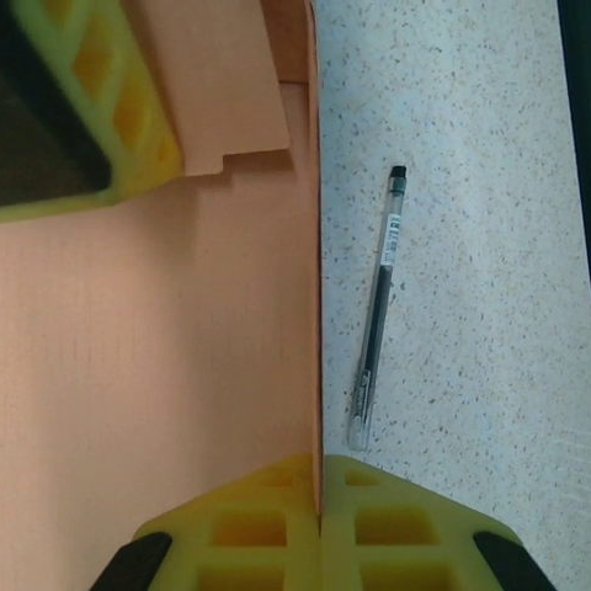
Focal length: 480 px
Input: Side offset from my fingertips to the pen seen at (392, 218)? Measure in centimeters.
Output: right: 3.7cm
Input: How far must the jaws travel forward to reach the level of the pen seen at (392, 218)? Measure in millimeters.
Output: 167mm
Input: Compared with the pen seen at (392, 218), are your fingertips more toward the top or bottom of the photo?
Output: bottom
